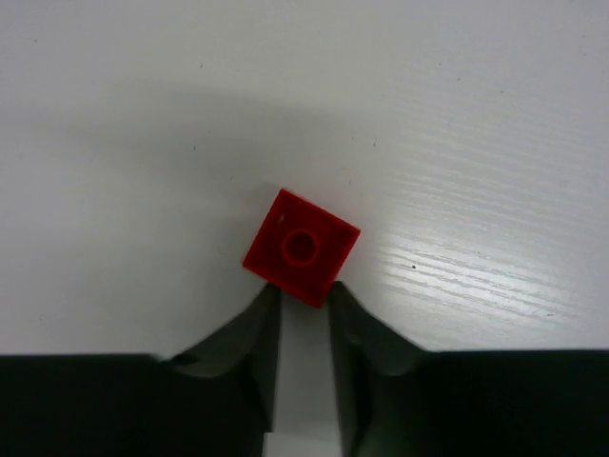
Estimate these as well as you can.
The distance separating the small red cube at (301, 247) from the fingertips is 2 centimeters.
